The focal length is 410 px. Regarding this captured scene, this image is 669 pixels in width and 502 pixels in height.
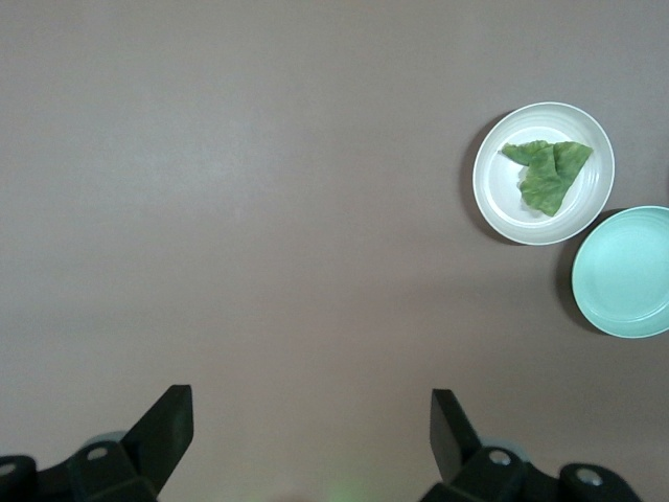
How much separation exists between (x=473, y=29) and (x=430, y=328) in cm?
43.8

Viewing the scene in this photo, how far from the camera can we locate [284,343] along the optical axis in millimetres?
641

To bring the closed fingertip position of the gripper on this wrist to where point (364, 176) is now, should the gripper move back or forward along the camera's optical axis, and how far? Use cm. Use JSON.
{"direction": "forward", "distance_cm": 43.1}

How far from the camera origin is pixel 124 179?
601 mm

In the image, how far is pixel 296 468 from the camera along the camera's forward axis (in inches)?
26.69

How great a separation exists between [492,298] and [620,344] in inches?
8.64

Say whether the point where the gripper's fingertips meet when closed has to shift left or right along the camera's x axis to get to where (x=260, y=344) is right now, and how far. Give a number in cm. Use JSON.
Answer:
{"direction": "left", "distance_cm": 11.2}

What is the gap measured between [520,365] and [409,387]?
0.589 ft

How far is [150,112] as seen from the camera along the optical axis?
584mm

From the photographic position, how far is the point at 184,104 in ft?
1.908

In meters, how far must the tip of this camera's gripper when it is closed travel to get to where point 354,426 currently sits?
0.546

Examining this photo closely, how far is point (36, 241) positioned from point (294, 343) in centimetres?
42.8

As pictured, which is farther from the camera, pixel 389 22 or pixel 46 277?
pixel 46 277

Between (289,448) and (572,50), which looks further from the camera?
(289,448)

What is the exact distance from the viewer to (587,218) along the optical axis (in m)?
0.580

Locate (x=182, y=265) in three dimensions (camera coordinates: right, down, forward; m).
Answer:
(-0.239, 0.015, 0.622)

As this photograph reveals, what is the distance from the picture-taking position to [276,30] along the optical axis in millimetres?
564

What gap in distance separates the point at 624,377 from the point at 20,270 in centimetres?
97.0

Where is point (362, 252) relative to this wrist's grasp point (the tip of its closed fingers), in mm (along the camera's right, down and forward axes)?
(47, -67, 451)

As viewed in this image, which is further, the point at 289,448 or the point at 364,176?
the point at 289,448

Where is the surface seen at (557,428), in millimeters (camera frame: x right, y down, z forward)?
(361, 283, 659)

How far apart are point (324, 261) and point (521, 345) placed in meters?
0.337

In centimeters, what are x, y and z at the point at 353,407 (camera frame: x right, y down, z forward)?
(2.6, 24.7, 65.8)

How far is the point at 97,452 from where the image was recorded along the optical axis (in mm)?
104

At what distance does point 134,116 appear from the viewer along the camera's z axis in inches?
23.05
